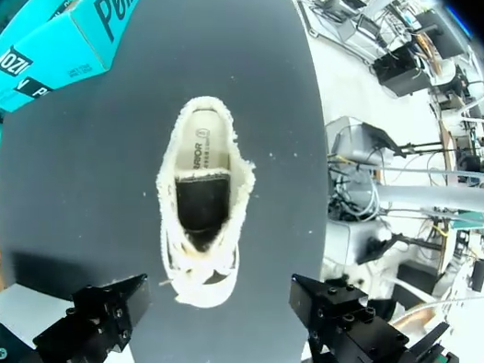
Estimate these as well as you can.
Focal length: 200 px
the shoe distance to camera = 20 cm.
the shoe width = 8 cm.
